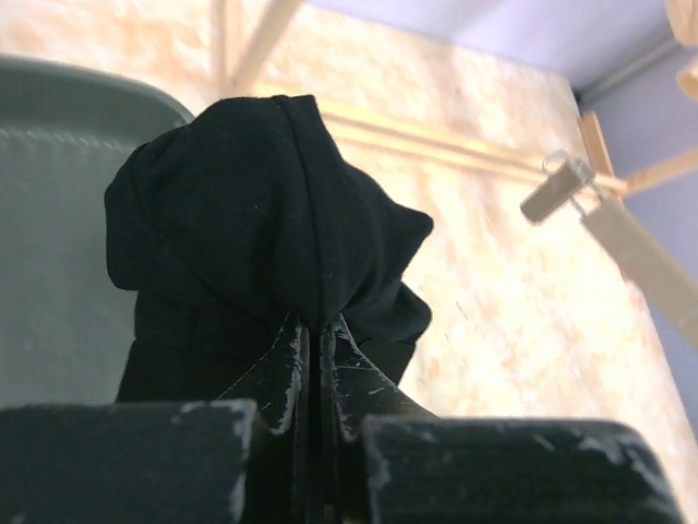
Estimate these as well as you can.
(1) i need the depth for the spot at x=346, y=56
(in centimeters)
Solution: 54.7 cm.
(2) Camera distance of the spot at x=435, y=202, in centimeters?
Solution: 54.8 cm.
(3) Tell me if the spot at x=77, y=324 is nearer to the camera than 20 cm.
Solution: No.
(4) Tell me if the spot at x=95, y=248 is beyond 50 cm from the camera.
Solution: No.
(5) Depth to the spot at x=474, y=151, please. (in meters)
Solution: 0.582 m.
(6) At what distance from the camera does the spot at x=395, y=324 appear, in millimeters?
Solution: 178 mm.
